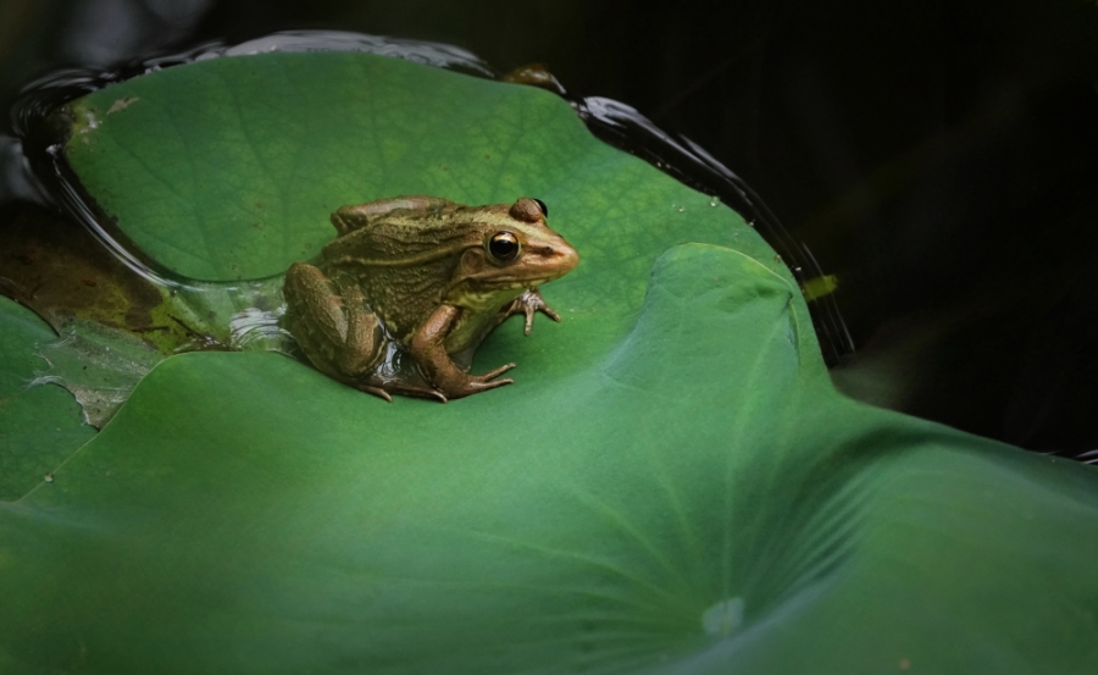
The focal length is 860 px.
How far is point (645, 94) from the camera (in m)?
0.227
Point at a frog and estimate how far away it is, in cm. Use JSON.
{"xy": [422, 291], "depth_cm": 18.9}
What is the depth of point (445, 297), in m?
0.186
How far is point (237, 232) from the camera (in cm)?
18.5
